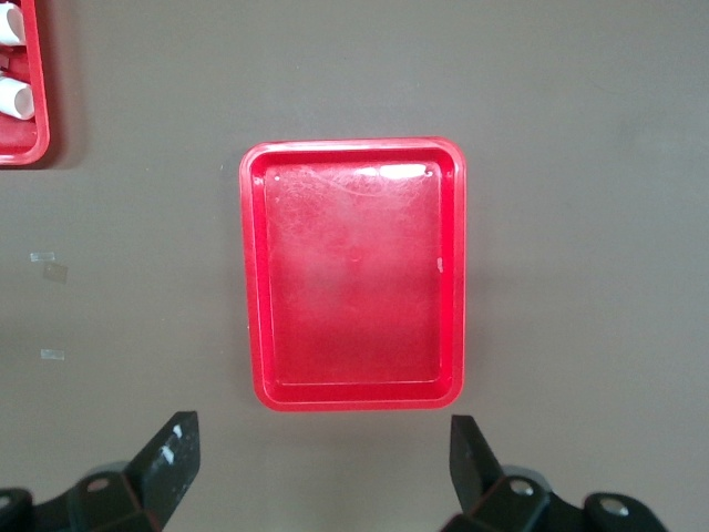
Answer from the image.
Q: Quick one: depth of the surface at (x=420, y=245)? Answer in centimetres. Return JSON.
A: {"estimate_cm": 53.8}
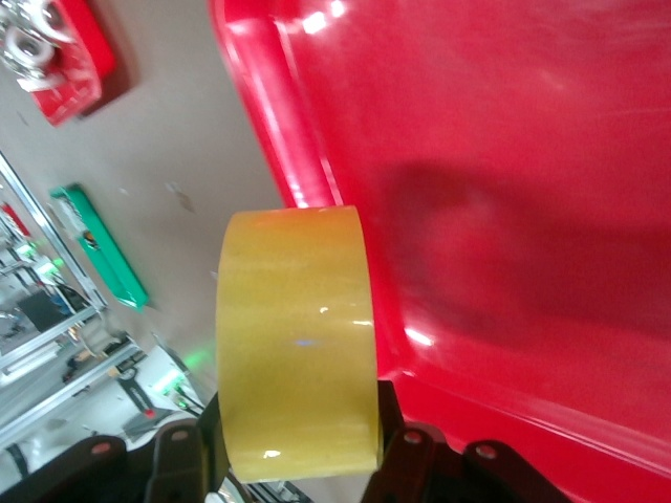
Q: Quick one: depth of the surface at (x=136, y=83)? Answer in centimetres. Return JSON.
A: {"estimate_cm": 40.4}
